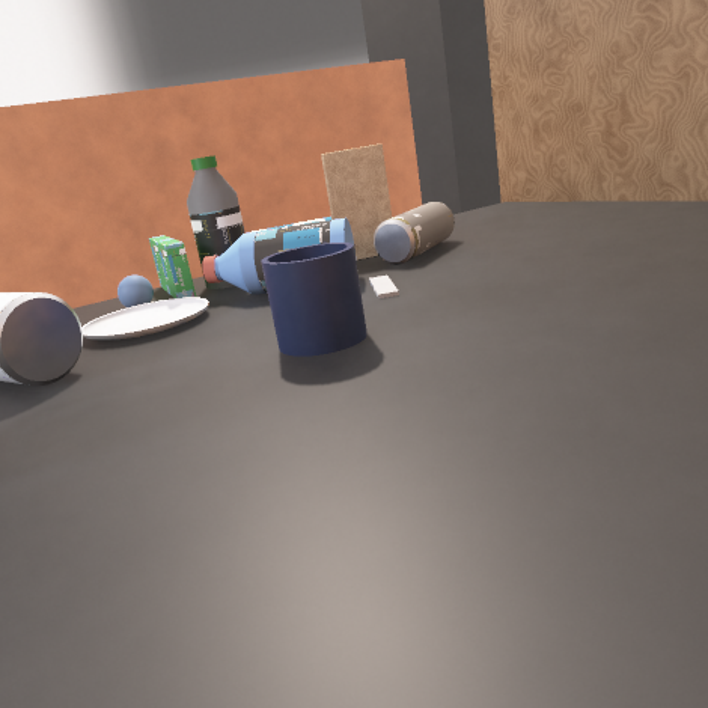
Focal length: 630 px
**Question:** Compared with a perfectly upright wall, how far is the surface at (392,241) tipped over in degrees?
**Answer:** 0

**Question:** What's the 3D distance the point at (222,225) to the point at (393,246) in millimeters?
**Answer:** 207

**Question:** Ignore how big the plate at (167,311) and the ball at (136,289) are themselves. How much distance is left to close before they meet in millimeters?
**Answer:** 17

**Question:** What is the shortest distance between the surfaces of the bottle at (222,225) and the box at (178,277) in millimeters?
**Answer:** 23

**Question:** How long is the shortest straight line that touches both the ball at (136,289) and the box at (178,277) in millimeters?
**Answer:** 23

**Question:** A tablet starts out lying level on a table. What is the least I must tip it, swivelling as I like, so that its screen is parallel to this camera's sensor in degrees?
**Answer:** 72

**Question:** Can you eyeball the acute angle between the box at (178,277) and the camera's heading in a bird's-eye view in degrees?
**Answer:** 22

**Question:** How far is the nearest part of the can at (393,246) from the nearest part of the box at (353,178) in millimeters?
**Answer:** 8

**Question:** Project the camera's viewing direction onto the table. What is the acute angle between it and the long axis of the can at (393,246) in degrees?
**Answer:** 32

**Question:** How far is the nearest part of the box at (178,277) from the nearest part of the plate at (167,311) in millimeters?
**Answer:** 25

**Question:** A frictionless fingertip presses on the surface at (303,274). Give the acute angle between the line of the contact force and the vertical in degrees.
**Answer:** 90

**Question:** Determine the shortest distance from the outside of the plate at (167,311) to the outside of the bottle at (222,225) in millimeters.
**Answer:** 82

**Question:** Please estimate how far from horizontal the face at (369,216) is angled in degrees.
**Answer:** 90

